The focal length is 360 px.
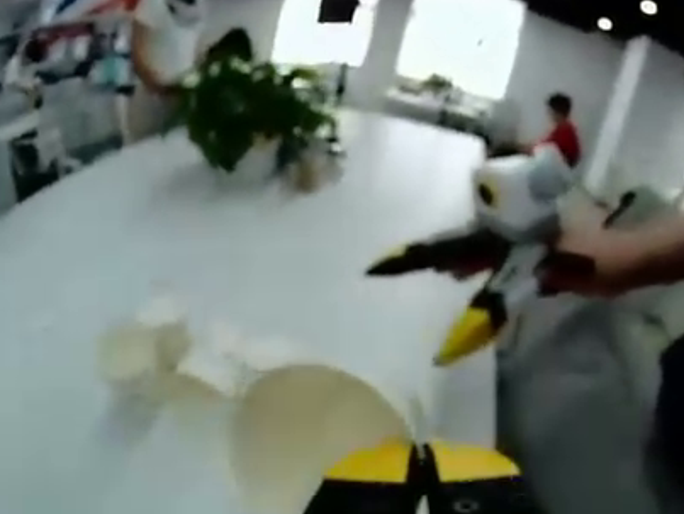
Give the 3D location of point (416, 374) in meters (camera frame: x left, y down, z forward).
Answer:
(-0.085, 0.136, 0.397)

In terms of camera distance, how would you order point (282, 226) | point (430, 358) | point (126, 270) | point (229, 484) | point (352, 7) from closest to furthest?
point (229, 484) → point (430, 358) → point (126, 270) → point (282, 226) → point (352, 7)

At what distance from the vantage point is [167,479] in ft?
0.845

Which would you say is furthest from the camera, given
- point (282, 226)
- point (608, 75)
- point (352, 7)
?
point (608, 75)

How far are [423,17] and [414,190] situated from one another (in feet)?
15.169

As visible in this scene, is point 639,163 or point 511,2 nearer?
point 639,163

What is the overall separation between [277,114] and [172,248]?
0.339 m

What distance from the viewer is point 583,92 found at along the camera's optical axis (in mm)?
3920

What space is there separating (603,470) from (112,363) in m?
0.442

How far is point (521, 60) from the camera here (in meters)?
4.032

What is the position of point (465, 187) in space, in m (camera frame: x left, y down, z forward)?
(-0.358, -0.210, 1.007)

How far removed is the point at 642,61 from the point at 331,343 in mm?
5161

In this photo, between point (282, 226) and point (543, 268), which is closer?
point (543, 268)

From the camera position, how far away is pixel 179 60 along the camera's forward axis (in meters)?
1.204

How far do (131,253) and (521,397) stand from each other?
2.056ft

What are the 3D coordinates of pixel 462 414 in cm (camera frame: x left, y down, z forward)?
(-12.6, 17.1, 34.8)

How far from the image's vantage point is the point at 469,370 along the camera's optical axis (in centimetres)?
40.5

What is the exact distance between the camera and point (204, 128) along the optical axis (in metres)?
0.688

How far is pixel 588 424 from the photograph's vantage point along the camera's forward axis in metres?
0.250

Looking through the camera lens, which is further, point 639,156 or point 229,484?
point 639,156

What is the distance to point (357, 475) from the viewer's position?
0.087 metres

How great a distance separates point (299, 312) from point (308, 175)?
0.410 metres

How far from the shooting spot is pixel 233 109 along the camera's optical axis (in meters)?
0.636
